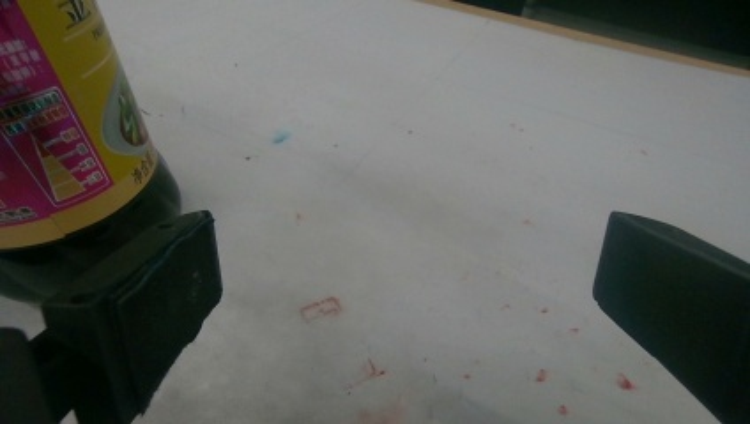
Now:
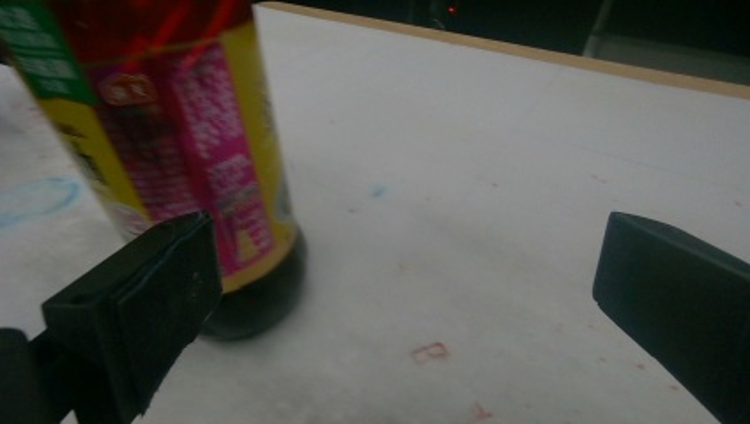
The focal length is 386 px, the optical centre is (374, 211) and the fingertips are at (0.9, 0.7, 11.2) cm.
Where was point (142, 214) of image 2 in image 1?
out of view
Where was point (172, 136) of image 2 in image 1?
out of view
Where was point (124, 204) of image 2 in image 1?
out of view
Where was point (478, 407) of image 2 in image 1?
[371, 364]
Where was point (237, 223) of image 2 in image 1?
[39, 145]
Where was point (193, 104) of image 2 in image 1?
out of view
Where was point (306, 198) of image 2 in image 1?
[195, 144]
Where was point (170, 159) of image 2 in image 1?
out of view
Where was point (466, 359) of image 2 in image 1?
[361, 314]
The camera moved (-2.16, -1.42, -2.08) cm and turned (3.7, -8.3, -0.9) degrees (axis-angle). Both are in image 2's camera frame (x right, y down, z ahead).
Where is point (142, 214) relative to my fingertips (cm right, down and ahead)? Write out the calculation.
In image 1: out of view, so can't triangulate
Depth ≈ 11.1 cm
Right of the camera = (x - centre x) × depth / focal length = (142 - 374) × 11.1 / 386 = -6.7 cm
Down from the camera = (y - centre y) × depth / focal length = (214 - 211) × 11.1 / 386 = 0.1 cm
From the fingertips = (right, down, depth) - fingertips = (-6.7, 0.1, 11.1) - (0.9, 0.7, 11.2) = (-7.6, -0.6, -0.1) cm
Between the fingers? no
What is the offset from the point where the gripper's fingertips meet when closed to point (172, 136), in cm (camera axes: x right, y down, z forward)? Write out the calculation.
In image 1: out of view, so can't triangulate
Depth ≈ 9.8 cm
Right of the camera = (x - centre x) × depth / focal length = (172 - 374) × 9.8 / 386 = -5.1 cm
Down from the camera = (y - centre y) × depth / focal length = (136 - 211) × 9.8 / 386 = -1.9 cm
From the fingertips = (right, down, depth) - fingertips = (-5.1, -1.9, 9.8) - (0.9, 0.7, 11.2) = (-6.0, -2.6, -1.4) cm
Between the fingers? no
